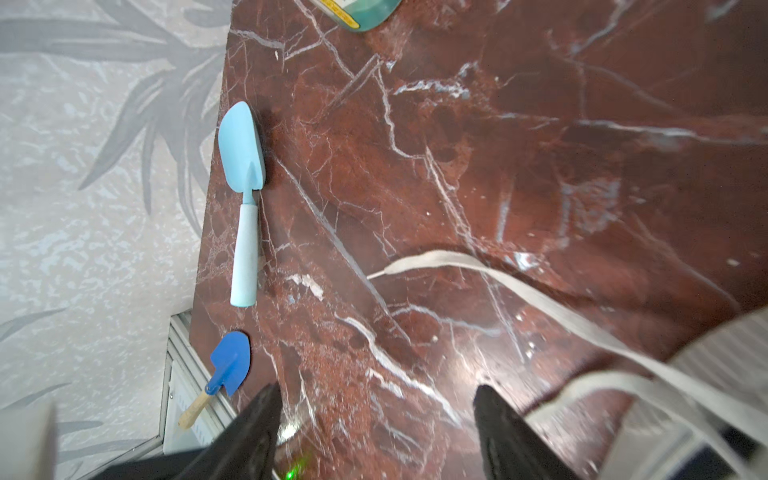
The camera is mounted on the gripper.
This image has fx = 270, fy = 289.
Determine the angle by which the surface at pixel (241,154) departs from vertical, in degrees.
79
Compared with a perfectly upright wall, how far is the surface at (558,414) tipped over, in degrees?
90
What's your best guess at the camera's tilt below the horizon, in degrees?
57
